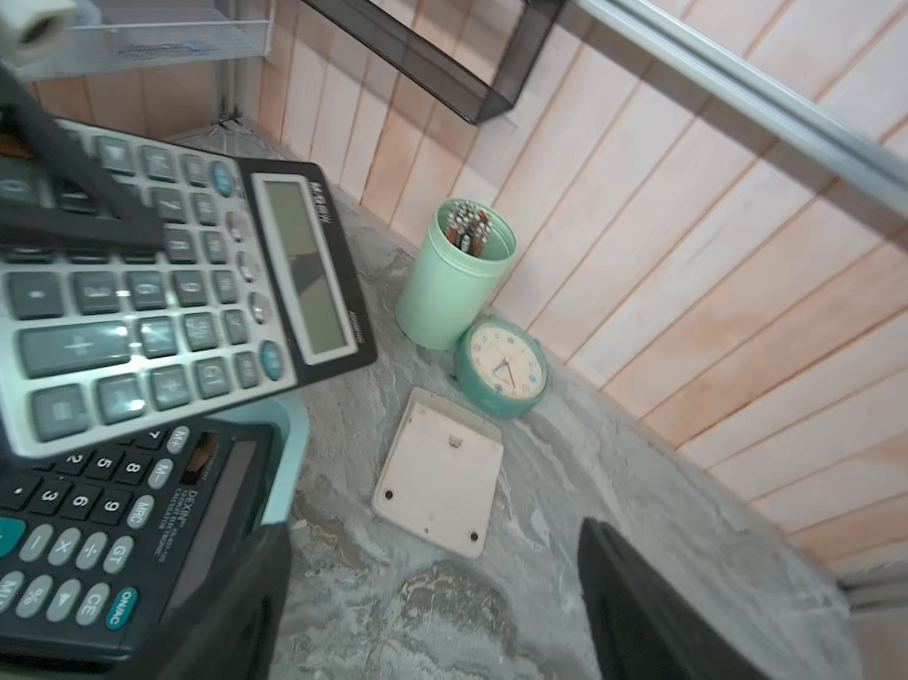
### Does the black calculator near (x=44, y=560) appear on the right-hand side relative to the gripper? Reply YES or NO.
NO

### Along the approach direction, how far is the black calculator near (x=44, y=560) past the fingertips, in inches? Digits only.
3

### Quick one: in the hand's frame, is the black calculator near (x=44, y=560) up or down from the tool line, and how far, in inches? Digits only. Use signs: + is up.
-5

